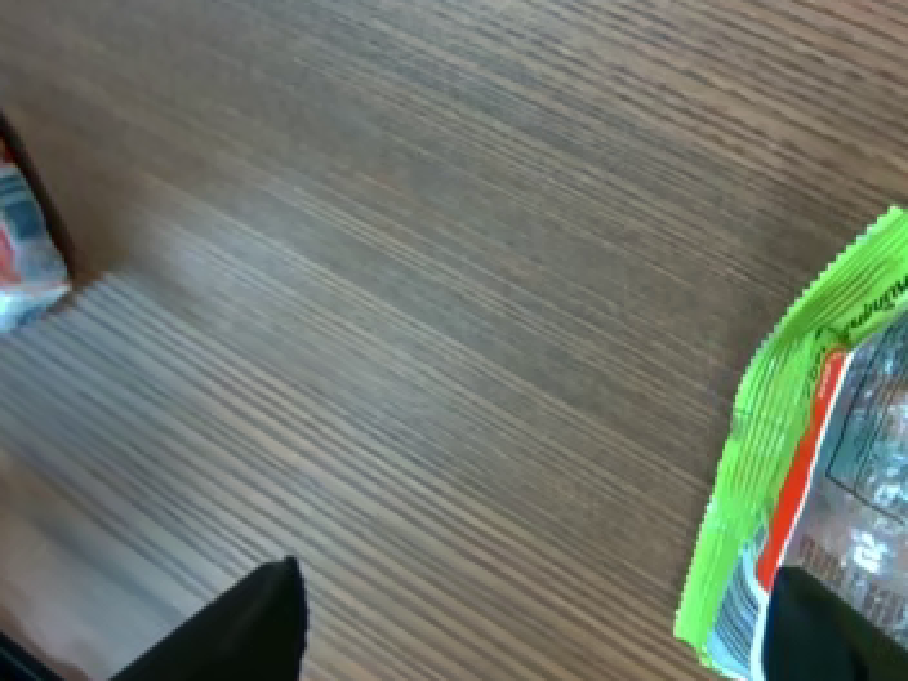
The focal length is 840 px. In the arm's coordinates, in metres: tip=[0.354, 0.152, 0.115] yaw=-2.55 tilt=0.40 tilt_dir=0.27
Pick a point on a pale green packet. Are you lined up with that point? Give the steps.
Pale green packet: pixel (898, 261)
Going straight down, the gripper lands at: (725, 297)
Offset right in the picture ≈ 0.037 m
Offset up in the picture ≈ 0.020 m
Picture right, in the arm's axes = (cos(yaw), sin(yaw)) = (cos(-2.55), sin(-2.55)) = (-0.830, -0.558)
Picture up, in the arm's axes = (-sin(yaw), cos(yaw)) = (0.558, -0.830)
Move = offset right × picture right + offset up × picture up = 0.037 × (-0.830, -0.558) + 0.020 × (0.558, -0.830) = (-0.020, -0.037) m
Goal = tip + move = (0.354, 0.152) + (-0.020, -0.037) = (0.334, 0.115) m
Length of the move = √((-0.020)² + (-0.037)²) = 0.042 m
Lined up (within 0.02 m)? 0.042 ≥ 0.02, so no
